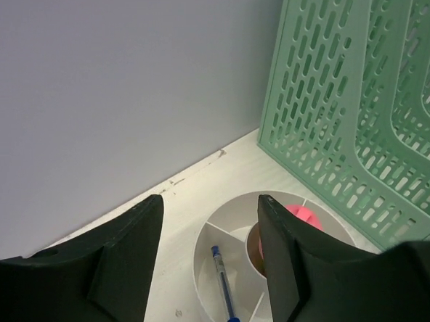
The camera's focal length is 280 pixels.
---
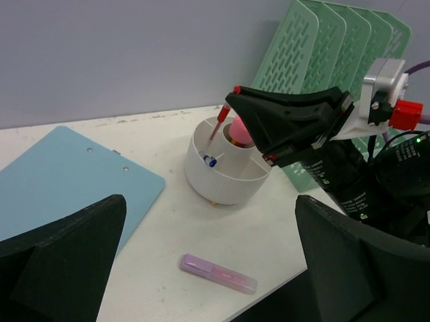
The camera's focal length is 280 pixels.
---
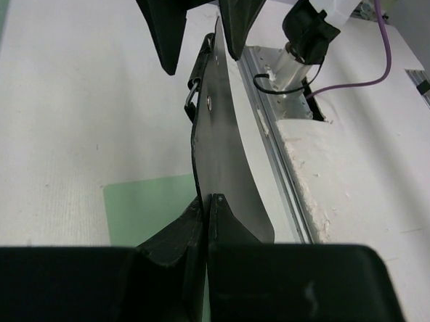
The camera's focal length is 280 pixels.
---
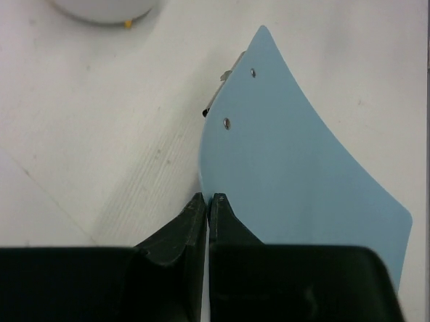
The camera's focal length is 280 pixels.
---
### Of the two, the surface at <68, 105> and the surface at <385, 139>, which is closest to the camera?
surface at <68, 105>

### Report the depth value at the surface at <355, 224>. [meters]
0.319

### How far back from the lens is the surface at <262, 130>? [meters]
0.228

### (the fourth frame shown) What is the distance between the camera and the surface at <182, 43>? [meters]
0.364

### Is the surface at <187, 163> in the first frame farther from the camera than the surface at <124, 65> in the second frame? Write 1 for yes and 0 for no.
0

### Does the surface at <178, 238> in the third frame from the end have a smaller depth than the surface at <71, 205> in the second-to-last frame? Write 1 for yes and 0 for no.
0

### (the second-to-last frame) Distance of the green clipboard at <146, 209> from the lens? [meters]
0.377

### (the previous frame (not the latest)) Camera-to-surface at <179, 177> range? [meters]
0.416

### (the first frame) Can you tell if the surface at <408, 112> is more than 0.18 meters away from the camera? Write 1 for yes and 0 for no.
1

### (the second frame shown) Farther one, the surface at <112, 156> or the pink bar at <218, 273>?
surface at <112, 156>

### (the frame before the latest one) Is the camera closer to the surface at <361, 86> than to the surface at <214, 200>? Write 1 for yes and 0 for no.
0

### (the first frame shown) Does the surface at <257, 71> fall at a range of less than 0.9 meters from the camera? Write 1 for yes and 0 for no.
1

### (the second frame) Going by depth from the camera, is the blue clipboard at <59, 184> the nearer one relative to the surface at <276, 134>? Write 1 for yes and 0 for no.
0

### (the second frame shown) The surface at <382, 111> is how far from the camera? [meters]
0.216

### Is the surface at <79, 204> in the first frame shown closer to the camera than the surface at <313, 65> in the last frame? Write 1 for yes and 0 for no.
1

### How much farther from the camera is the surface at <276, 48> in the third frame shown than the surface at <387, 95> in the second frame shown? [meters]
0.446

